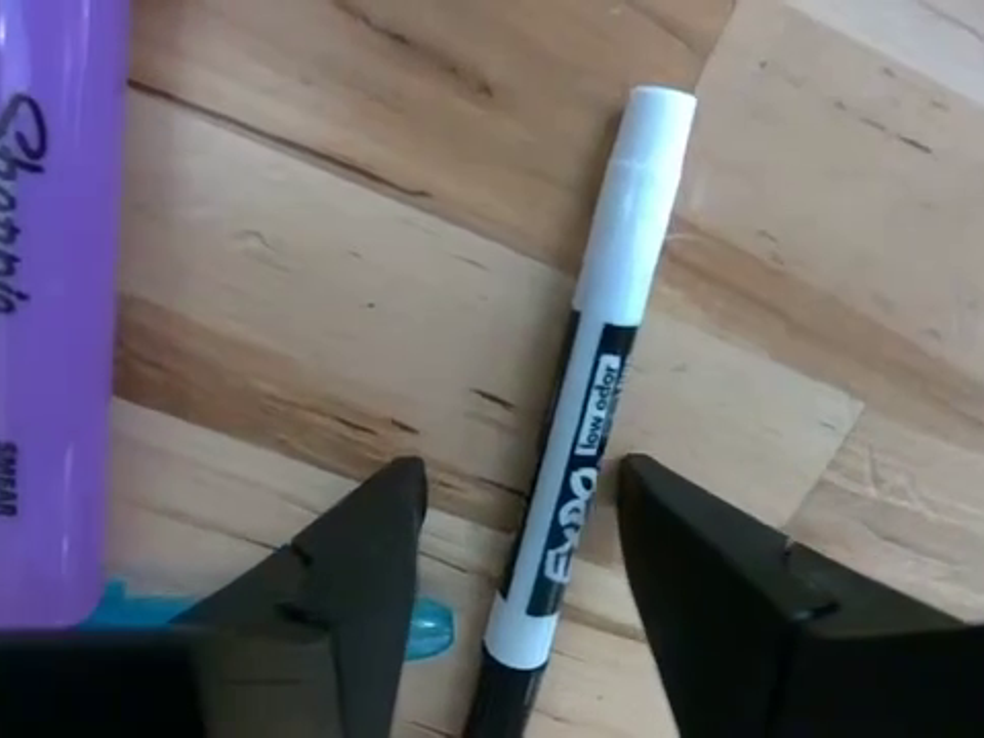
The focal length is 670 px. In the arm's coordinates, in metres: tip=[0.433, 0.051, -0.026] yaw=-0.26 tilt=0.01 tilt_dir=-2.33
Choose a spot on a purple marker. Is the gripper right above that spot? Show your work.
Purple marker: pixel (35, 288)
Spot straight below the gripper: (525, 485)
Gap right in the picture ≈ -0.056 m
Gap up in the picture ≈ 0.040 m
Picture right, in the arm's axes = (cos(yaw), sin(yaw)) = (cos(-0.26), sin(-0.26)) = (0.966, -0.257)
Picture up, in the arm's axes = (-sin(yaw), cos(yaw)) = (0.257, 0.966)
Move = gap right · picture right + gap up · picture up = -0.056 · (0.966, -0.257) + 0.040 · (0.257, 0.966) = (-0.044, 0.053) m
Goal = tip + move = (0.433, 0.051) + (-0.044, 0.053) = (0.389, 0.104) m
Length of the move = √((-0.044)² + 0.053²) = 0.069 m
Lined up (within 0.02 m)? 0.069 ≥ 0.02, so no
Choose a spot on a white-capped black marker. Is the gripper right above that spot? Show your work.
White-capped black marker: pixel (585, 411)
Spot straight below the gripper: (525, 485)
Gap right in the picture ≈ 0.005 m
Gap up in the picture ≈ 0.022 m
Picture right, in the arm's axes = (cos(yaw), sin(yaw)) = (cos(-0.26), sin(-0.26)) = (0.966, -0.257)
Picture up, in the arm's axes = (-sin(yaw), cos(yaw)) = (0.257, 0.966)
Move = gap right · picture right + gap up · picture up = 0.005 · (0.966, -0.257) + 0.022 · (0.257, 0.966) = (0.010, 0.020) m
Goal = tip + move = (0.433, 0.051) + (0.010, 0.020) = (0.443, 0.071) m
Length of the move = √(0.010² + 0.020²) = 0.022 m
Lined up (within 0.02 m)? 0.022 ≥ 0.02, so no
